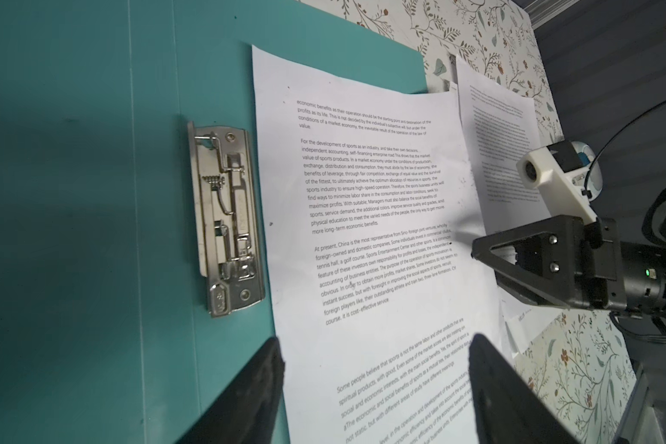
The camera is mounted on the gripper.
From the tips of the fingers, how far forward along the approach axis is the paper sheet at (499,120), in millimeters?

353 millimeters

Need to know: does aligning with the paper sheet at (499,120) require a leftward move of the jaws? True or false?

False

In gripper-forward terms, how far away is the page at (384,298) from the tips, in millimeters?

100 millimeters

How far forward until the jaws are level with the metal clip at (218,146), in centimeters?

10.2 centimeters

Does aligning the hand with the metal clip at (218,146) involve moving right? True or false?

False

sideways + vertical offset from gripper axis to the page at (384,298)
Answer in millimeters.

9 millimeters to the right; 82 millimeters down

